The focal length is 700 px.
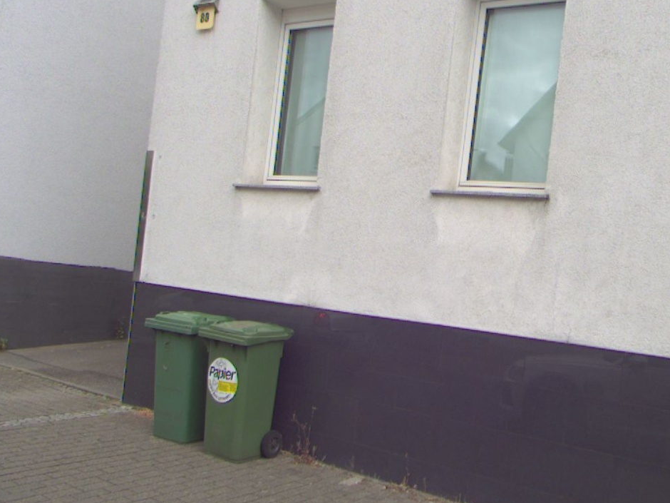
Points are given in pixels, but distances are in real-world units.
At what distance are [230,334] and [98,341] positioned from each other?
5.23 metres

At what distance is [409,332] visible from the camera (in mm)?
4722

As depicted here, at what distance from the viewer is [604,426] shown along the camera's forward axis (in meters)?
3.89

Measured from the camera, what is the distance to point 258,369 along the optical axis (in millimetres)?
4958

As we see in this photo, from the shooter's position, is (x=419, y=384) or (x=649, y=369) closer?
(x=649, y=369)

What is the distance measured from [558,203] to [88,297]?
6.96 meters

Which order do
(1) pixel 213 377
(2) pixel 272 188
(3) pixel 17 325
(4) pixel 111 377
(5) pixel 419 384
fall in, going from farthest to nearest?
(3) pixel 17 325
(4) pixel 111 377
(2) pixel 272 188
(1) pixel 213 377
(5) pixel 419 384

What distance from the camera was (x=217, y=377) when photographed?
5.00 metres

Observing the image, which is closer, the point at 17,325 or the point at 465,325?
the point at 465,325

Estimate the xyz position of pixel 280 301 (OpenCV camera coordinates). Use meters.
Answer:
(-0.41, 0.37, 5.49)

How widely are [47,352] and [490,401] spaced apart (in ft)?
20.3

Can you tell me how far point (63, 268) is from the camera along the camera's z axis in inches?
362

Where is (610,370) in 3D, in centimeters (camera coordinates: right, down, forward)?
(160, 66, 389)

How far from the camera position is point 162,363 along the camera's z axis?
17.6ft

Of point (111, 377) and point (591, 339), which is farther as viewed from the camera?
point (111, 377)

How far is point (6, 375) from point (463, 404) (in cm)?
501

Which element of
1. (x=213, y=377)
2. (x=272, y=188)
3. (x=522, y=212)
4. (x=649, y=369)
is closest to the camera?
(x=649, y=369)

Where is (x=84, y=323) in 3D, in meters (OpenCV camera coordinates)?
(-3.17, 0.90, 9.44)

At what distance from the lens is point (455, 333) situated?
4.51 metres

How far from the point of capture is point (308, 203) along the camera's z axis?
5.42m

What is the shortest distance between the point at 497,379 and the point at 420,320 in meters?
0.68

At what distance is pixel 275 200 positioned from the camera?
221 inches

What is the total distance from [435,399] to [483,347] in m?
0.48
